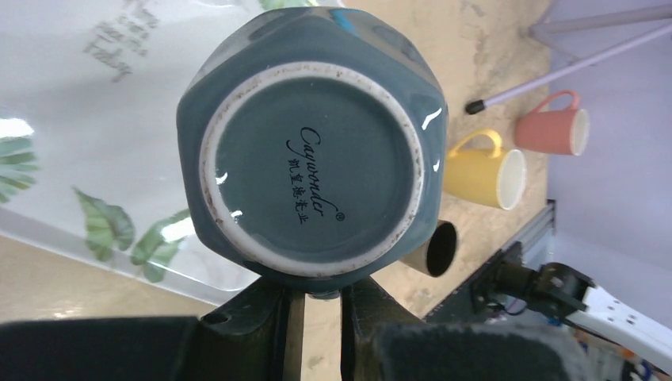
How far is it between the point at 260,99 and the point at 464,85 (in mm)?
531

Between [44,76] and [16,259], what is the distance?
121mm

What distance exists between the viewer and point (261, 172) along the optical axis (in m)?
0.069

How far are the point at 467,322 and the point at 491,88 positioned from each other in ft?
1.389

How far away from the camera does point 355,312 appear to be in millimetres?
76

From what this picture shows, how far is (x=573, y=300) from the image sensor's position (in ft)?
1.802

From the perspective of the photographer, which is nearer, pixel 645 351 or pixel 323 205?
pixel 323 205

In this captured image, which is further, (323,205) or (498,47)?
(498,47)

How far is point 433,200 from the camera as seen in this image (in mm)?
74

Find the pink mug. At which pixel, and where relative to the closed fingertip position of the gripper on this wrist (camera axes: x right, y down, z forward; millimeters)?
(555, 131), offset (387, -134, 450)

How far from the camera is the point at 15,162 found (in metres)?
0.211

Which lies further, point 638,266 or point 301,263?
point 638,266

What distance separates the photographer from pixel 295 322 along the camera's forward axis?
0.093 meters

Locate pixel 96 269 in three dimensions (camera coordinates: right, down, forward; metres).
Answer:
(-0.182, 0.057, 0.251)

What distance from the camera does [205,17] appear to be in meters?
0.269

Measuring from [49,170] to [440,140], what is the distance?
260mm

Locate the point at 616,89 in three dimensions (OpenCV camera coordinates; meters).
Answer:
(0.555, -0.209, 0.678)

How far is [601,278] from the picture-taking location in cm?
81.7
